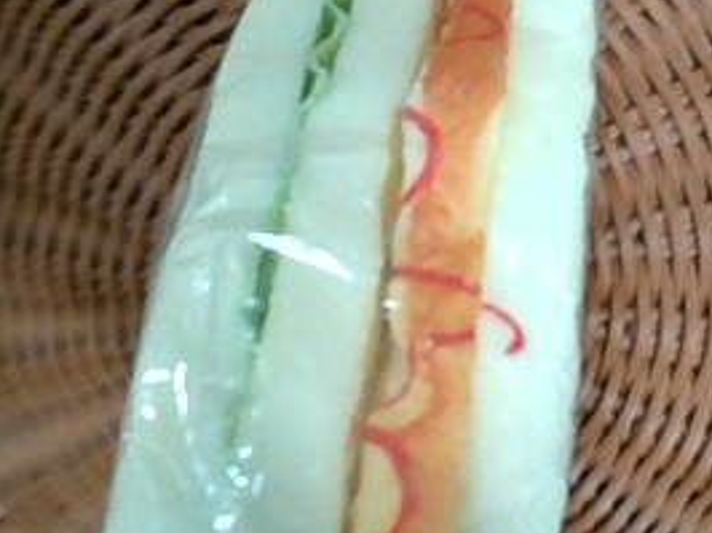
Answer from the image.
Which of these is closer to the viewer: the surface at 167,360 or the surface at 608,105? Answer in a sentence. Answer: Checking the surface at 167,360 against the surface at 608,105, the one with less depth is the surface at 167,360.
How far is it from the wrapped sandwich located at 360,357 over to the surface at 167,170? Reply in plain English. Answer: Straight-line distance, the wrapped sandwich located at 360,357 to the surface at 167,170: 116 mm.
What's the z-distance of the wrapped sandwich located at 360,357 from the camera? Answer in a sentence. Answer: Looking through the camera, the wrapped sandwich located at 360,357 is about 117 mm away.
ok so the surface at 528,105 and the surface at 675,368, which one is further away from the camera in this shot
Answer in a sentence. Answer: Comparing how far the surface at 528,105 and the surface at 675,368 are from the camera, the farther is the surface at 675,368.
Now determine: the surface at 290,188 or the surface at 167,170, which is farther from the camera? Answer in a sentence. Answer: From the camera's viewpoint, the farther of the surface at 290,188 and the surface at 167,170 is the surface at 167,170.
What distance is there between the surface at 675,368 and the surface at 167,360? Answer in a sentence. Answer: The surface at 167,360 lies at a distance from the surface at 675,368 of about 123 mm.
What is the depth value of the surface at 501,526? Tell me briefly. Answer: The depth of the surface at 501,526 is 111 mm.
